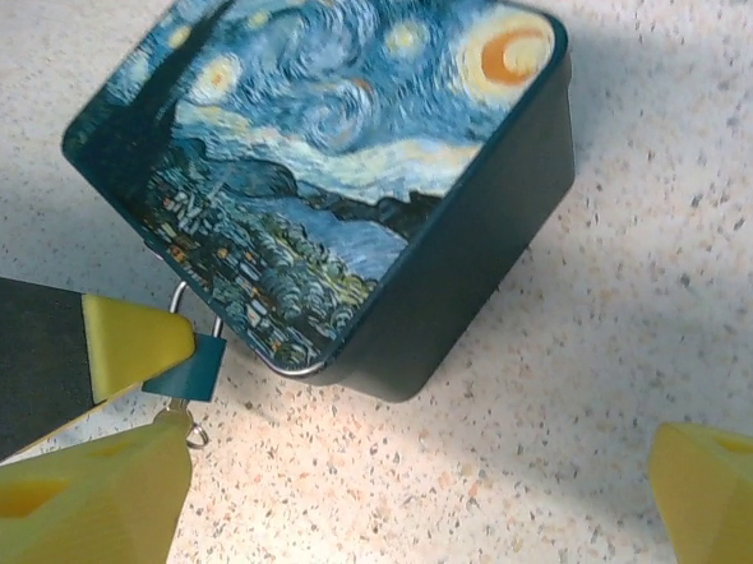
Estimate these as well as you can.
If the padlock were reflected across the gripper in the camera view, which side of the gripper would it end up on, right or left?
Answer:
right
Is a rightward sweep from the image centre the one that risks meeting the padlock?
Answer:
no
